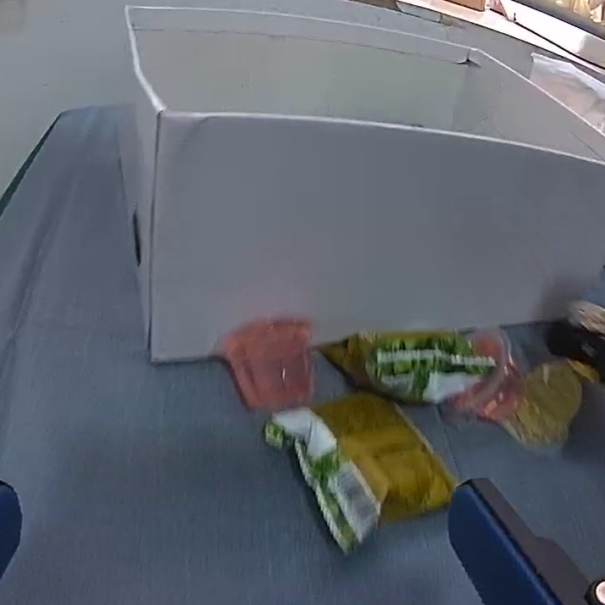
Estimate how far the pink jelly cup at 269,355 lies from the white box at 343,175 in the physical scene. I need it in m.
0.080 metres or so.
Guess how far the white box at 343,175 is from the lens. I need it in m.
Its depth is about 0.188 metres.
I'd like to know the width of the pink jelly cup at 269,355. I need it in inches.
1.4 inches or so.
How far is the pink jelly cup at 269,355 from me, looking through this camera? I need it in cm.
21.9 centimetres or so.
